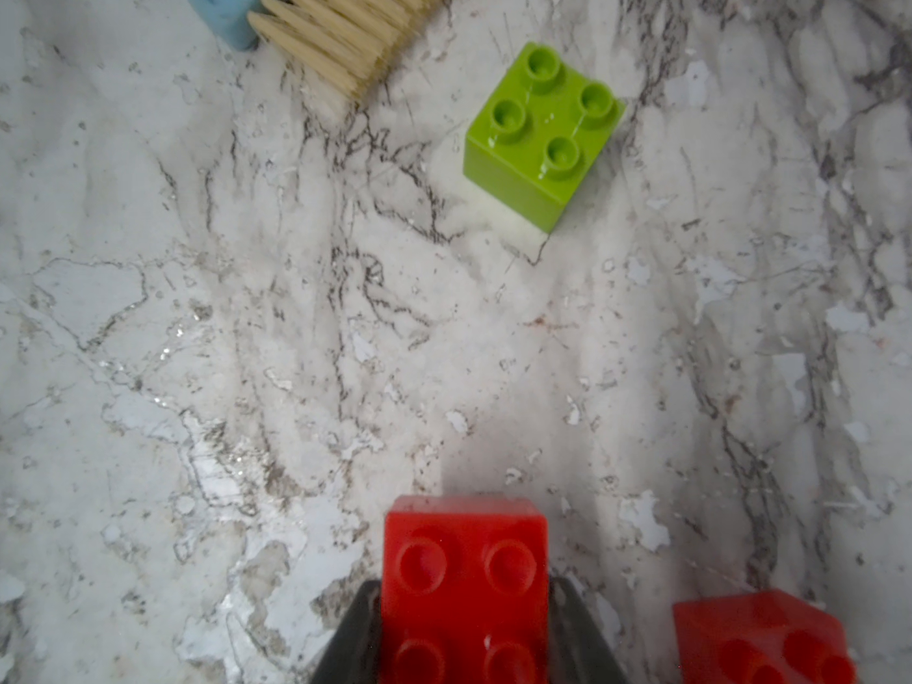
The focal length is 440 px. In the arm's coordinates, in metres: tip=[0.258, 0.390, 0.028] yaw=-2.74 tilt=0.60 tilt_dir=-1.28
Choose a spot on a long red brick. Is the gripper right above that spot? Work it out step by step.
Long red brick: pixel (465, 580)
Going straight down, the gripper lands at: (456, 609)
Offset right in the image ≈ 0.001 m
Offset up in the image ≈ 0.009 m
Image right, in the arm's axes = (cos(yaw), sin(yaw)) = (cos(-2.74), sin(-2.74)) = (-0.920, -0.391)
Image up, in the arm's axes = (-sin(yaw), cos(yaw)) = (0.391, -0.920)
Move = offset right · image right + offset up · image up = 0.001 · (-0.920, -0.391) + 0.009 · (0.391, -0.920) = (0.003, -0.009) m
New position = tip + move = (0.258, 0.390) + (0.003, -0.009) = (0.261, 0.381) m
Distance to move = √(0.003² + (-0.009)²) = 0.009 m
Lined up (within 0.02 m)? 0.009 < 0.02, so yes
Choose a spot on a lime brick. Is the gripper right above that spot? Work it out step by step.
Lime brick: pixel (541, 120)
Going straight down, the gripper lands at: (456, 609)
Offset right in the image ≈ 0.021 m
Offset up in the image ≈ 0.112 m
Image right, in the arm's axes = (cos(yaw), sin(yaw)) = (cos(-2.74), sin(-2.74)) = (-0.920, -0.391)
Image up, in the arm's axes = (-sin(yaw), cos(yaw)) = (0.391, -0.920)
Move = offset right · image right + offset up · image up = 0.021 · (-0.920, -0.391) + 0.112 · (0.391, -0.920) = (0.024, -0.111) m
New position = tip + move = (0.258, 0.390) + (0.024, -0.111) = (0.282, 0.279) m
Distance to move = √(0.024² + (-0.111)²) = 0.114 m
Lined up (within 0.02 m)? 0.114 ≥ 0.02, so no
